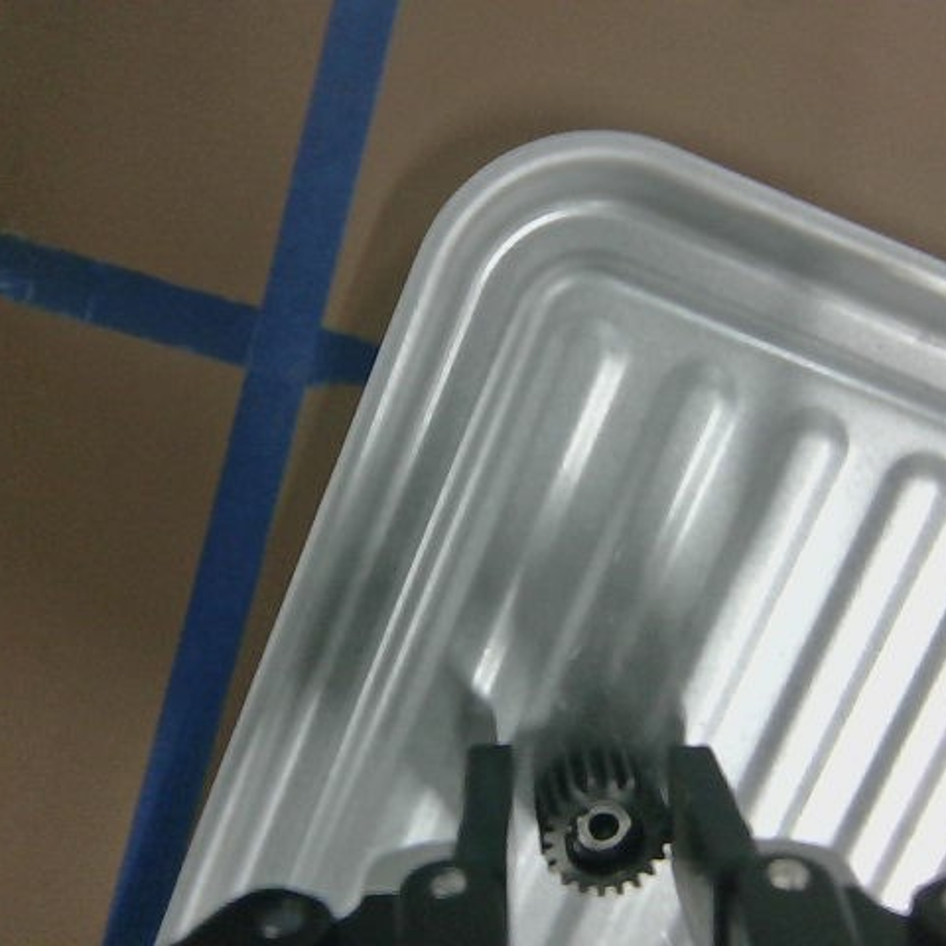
The physical width of the small black toothed bearing gear comes out to 0.021 meters.
